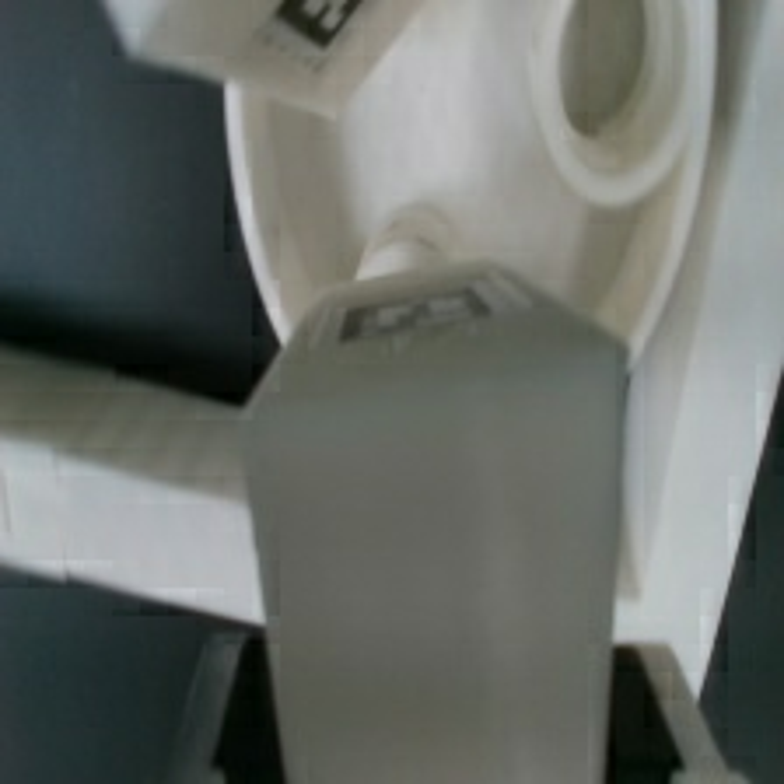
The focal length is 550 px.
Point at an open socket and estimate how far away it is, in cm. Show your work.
Location: (617, 89)
Edges: (561, 68), (638, 68)
Span in pixels = 638 - 561 = 77 px
Real span ≈ 1.8 cm
Depth = focal length * real span / span in pixels = 550 * 1.8 / 77 = 12.9 cm
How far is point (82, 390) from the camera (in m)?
0.164
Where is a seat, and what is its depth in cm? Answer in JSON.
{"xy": [421, 159], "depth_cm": 14.1}
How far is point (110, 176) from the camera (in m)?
0.157
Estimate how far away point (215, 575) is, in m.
0.148
